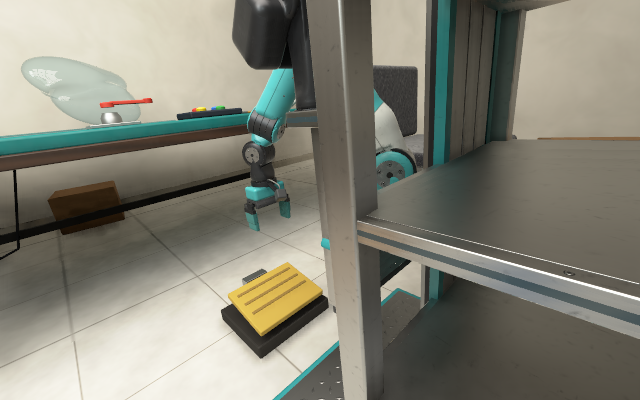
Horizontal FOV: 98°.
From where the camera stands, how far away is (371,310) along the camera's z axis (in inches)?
12.31

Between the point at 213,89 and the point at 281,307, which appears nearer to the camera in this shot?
the point at 281,307

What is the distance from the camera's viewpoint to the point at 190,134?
105.5 cm

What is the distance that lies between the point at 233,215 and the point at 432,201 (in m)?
2.116

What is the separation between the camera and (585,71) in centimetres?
210.9

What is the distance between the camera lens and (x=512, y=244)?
7.77 inches

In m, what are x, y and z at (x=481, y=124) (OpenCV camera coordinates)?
(0.313, -0.146, 0.543)

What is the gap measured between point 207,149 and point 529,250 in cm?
343.0

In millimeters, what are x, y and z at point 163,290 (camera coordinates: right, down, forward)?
(-748, 432, 1338)

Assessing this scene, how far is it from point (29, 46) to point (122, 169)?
3.601ft

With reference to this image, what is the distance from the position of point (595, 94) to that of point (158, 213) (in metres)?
3.640

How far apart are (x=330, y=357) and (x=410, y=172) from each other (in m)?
0.513

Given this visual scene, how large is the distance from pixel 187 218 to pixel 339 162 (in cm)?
231.1

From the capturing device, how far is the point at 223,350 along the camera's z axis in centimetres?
96.0

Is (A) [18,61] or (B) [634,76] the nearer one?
(B) [634,76]

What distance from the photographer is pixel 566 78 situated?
7.197 ft

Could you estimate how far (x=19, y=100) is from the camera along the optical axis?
85.76 inches

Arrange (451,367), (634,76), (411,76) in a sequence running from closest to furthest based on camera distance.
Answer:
(451,367) → (411,76) → (634,76)

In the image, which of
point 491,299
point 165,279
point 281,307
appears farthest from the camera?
point 165,279

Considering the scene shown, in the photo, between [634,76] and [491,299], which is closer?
[491,299]

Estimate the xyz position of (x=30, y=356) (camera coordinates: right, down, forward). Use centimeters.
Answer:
(-105.5, 57.0, 102.1)

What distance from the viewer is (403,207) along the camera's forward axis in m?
0.284

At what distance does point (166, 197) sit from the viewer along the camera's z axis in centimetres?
248.6
